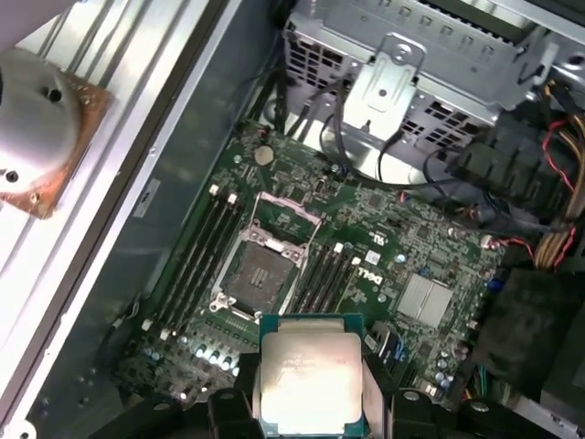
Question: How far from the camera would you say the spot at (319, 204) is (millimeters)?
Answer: 373

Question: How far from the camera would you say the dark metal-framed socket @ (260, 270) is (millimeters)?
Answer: 367

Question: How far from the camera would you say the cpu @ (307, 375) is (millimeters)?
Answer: 151

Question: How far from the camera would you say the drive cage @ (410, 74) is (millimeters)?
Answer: 297

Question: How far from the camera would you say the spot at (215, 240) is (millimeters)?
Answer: 368

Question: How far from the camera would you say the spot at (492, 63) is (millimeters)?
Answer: 297

